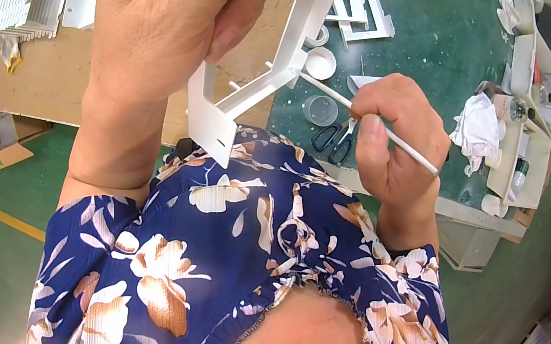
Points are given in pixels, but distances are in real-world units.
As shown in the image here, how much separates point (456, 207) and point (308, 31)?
794 mm

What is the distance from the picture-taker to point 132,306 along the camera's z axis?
0.417 feet

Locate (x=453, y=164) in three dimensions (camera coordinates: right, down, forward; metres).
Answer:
(0.532, -0.025, 0.656)

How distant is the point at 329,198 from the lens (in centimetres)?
25.8

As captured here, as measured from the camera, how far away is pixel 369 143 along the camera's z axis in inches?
6.15

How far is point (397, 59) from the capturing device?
1.830 ft

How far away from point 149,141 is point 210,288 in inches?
4.68

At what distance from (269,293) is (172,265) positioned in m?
0.07

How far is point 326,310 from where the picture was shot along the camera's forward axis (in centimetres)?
16.0

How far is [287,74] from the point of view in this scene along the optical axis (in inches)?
9.15

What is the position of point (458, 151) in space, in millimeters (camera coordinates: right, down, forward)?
(546, -63, 649)

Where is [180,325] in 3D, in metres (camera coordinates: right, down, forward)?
(-0.053, 0.089, 0.127)

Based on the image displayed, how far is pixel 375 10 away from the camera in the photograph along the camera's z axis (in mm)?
501

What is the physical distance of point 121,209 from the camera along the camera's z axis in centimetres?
19.8

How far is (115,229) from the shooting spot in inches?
6.85

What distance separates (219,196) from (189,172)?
4.2 cm
